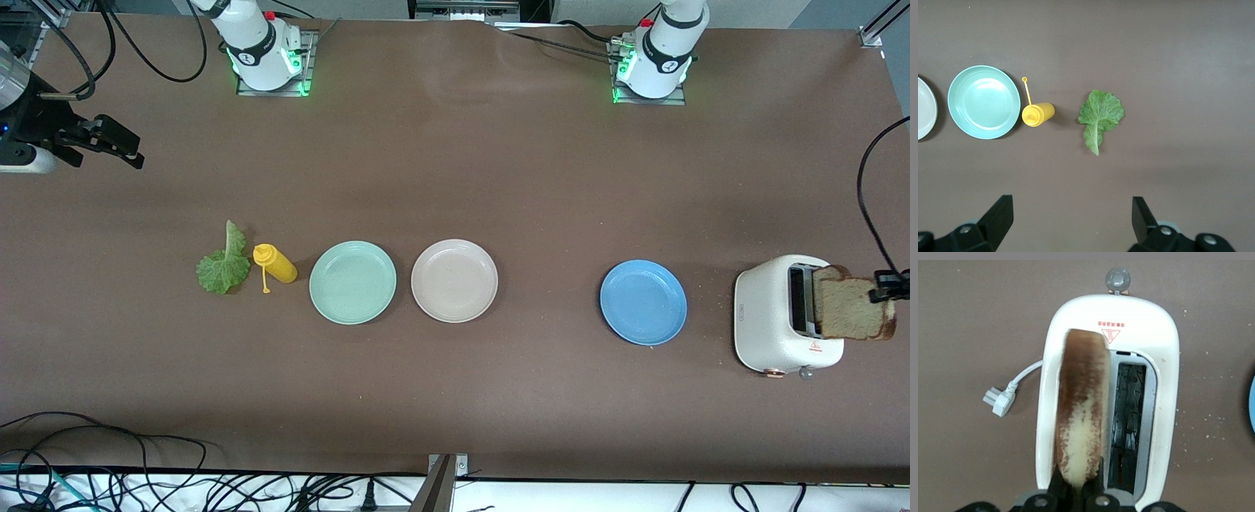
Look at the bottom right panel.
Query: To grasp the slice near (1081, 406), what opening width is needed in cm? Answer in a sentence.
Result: A grasp on the slice near (1081, 406) requires a jaw opening of about 2.1 cm.
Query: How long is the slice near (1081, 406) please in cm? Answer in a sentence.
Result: In real life, the slice near (1081, 406) is about 6.7 cm long.
